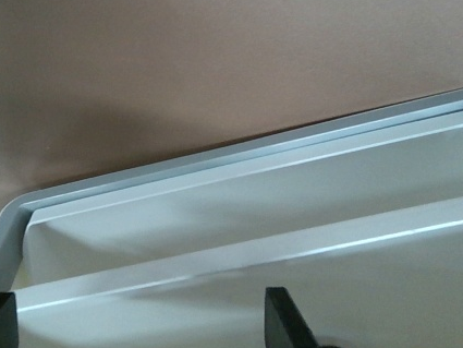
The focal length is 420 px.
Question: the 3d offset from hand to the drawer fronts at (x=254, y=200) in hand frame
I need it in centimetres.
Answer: 5.5 cm right / 2.5 cm up / 6.1 cm forward

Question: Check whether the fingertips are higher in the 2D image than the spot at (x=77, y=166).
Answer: no

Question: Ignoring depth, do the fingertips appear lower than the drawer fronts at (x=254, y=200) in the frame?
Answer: yes

